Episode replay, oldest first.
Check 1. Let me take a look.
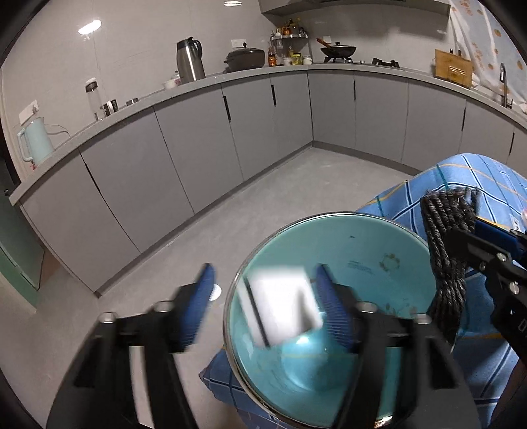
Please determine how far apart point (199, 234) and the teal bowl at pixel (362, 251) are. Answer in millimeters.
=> 1032
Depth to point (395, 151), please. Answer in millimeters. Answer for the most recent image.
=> 1240
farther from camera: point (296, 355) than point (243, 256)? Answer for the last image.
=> No
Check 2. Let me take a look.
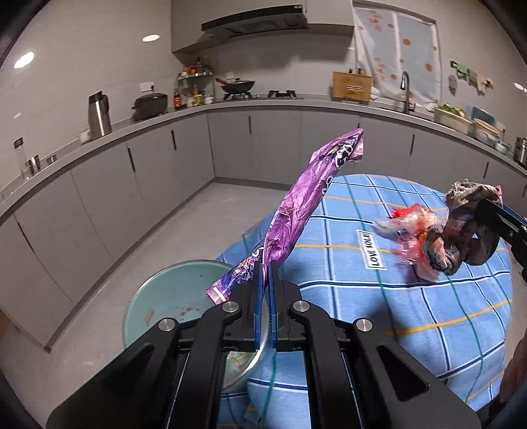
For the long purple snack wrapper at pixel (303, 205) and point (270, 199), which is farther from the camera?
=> point (270, 199)
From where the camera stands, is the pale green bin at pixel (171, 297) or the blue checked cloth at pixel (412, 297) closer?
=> blue checked cloth
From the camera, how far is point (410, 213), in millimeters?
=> 299
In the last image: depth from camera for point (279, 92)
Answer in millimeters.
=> 1557
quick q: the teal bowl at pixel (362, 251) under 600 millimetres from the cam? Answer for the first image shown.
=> Yes
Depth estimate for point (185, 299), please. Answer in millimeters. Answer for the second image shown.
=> 355
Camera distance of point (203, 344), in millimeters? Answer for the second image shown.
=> 57
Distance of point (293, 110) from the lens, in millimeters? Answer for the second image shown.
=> 1338
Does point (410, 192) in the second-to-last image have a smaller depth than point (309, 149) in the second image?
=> Yes
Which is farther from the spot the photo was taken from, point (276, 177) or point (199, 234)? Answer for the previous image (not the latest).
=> point (276, 177)
